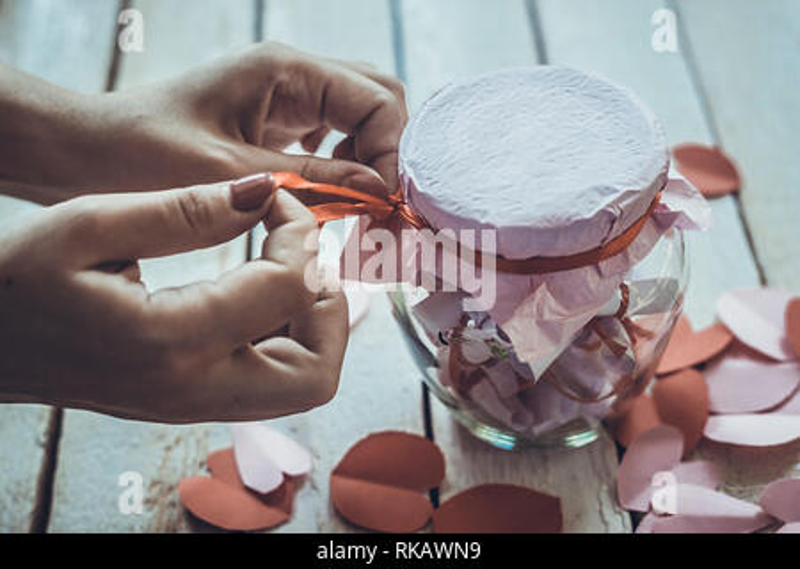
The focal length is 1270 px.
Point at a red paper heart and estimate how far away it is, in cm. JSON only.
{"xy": [500, 511], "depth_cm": 47.6}
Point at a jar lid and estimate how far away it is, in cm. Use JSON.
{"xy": [536, 159], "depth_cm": 39.1}
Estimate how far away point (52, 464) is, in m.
0.499
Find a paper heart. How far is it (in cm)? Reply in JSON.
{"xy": [706, 514], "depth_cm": 46.2}
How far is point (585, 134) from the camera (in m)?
0.396
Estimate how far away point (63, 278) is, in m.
0.363
